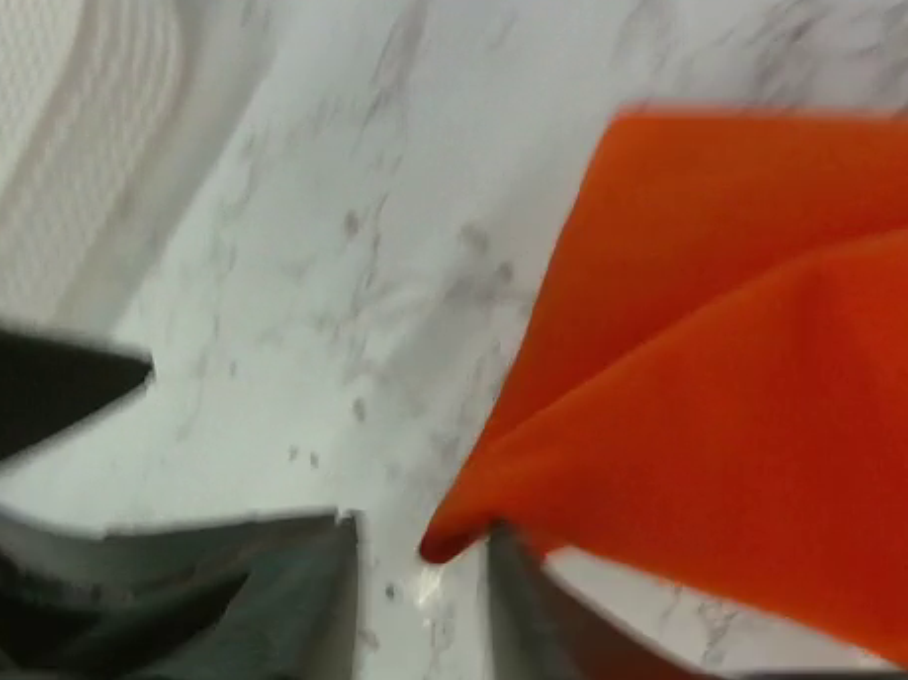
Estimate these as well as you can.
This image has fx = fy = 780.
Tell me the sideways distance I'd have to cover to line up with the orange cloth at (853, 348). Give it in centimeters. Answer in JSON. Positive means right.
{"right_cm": 12.2}
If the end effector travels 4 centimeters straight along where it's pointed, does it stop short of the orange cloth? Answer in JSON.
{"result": true}
